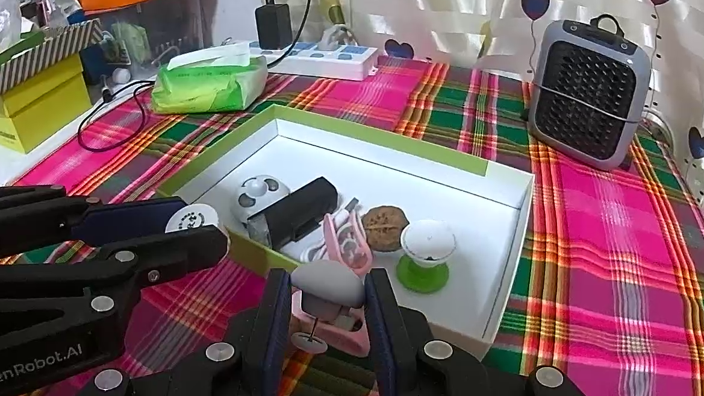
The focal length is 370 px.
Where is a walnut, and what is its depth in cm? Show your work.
Pixel: (384, 227)
Opposite edges: (380, 205), (393, 251)
Span in the image = √((393 - 380)² + (251 - 205)²) = 48 px
Real span ≈ 3.0 cm
Depth = focal length · real span / span in the image = 370 · 3.0 / 48 = 23.1 cm
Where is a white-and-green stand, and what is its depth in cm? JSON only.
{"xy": [425, 256], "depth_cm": 19.6}
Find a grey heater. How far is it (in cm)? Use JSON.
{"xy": [591, 99], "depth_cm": 27.2}
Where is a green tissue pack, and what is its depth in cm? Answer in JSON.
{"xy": [208, 83], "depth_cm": 41.8}
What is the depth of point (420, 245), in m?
0.203
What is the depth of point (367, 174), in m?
0.308
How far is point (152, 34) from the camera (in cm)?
54.6
